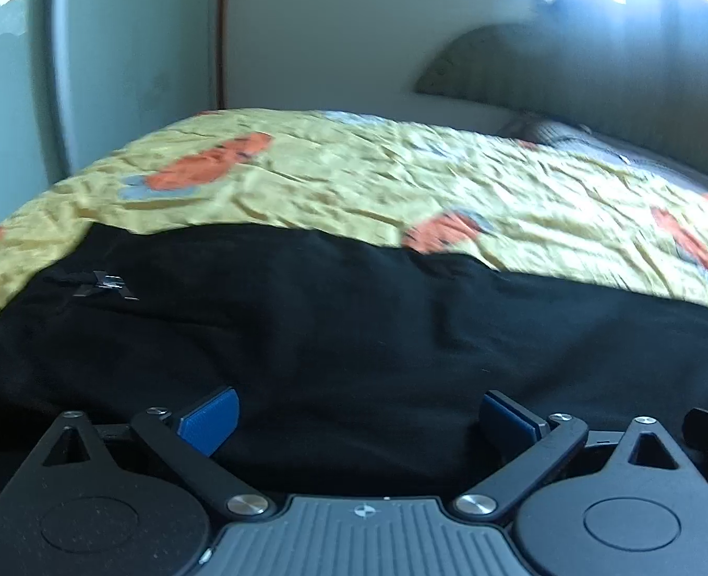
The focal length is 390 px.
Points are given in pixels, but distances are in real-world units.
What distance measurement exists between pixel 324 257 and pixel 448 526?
204mm

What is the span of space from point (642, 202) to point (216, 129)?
647mm

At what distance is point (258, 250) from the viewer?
245mm

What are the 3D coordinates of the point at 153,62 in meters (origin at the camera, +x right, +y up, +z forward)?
(-0.629, 0.707, 0.957)

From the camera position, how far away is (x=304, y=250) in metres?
0.25

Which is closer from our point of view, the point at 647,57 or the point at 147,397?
the point at 147,397

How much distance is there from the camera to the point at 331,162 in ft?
1.37

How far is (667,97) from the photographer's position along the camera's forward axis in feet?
3.37

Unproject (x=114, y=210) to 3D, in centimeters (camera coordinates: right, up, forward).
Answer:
(-21.3, 7.1, 29.7)

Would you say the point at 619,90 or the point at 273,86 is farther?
the point at 273,86

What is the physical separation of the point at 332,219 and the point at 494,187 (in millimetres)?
202

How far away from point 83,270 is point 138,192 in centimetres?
13.6

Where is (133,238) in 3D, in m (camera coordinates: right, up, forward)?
(-0.162, 0.037, 0.253)

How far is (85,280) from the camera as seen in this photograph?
0.671ft

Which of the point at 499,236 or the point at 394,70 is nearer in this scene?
the point at 499,236

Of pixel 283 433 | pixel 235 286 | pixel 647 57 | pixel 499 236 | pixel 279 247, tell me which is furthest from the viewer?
pixel 647 57

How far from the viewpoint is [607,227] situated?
0.35 m

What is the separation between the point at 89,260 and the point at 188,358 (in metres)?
0.13

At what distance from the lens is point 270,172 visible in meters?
0.38

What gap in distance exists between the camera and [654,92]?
3.419ft

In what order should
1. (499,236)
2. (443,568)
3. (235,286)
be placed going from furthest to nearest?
(499,236) → (235,286) → (443,568)

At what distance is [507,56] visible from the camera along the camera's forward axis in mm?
1165

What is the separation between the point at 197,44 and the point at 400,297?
147.9cm
